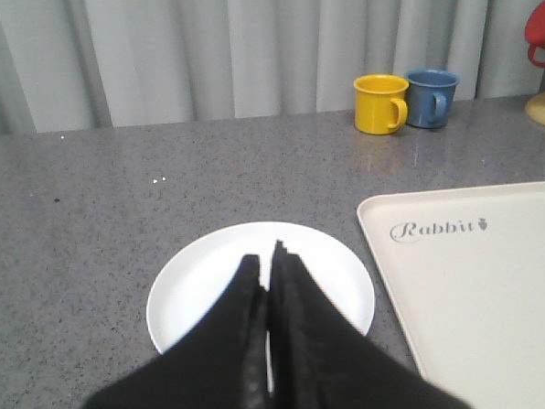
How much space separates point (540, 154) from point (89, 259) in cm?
55.6

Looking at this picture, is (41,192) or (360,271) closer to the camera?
(360,271)

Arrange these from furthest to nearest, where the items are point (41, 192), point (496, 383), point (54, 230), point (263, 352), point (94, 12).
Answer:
point (94, 12) → point (41, 192) → point (54, 230) → point (496, 383) → point (263, 352)

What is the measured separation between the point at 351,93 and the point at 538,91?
0.312m

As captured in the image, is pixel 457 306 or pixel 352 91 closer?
pixel 457 306

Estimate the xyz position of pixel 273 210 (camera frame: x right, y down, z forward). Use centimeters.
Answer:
(0.2, 0.7, 50.6)

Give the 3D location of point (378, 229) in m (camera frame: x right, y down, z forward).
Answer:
(0.109, 0.025, 0.464)

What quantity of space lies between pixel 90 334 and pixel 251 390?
350 mm

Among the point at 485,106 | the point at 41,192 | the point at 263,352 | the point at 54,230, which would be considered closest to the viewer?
the point at 263,352

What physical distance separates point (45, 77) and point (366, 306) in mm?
573

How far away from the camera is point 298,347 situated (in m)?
0.077

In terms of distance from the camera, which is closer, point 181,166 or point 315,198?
point 315,198

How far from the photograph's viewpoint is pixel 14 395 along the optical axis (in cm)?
33.2

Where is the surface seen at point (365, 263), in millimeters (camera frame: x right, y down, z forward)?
(88, 55, 427)

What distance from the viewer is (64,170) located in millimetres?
612

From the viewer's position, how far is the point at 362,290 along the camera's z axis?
1.249ft

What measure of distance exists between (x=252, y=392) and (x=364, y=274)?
33.1cm

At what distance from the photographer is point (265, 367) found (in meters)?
0.085

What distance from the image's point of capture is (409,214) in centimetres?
48.1

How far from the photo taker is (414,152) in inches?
23.72

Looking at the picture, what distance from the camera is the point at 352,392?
0.062 m

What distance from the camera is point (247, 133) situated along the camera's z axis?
0.682 meters

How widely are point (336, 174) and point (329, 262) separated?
17.4 cm
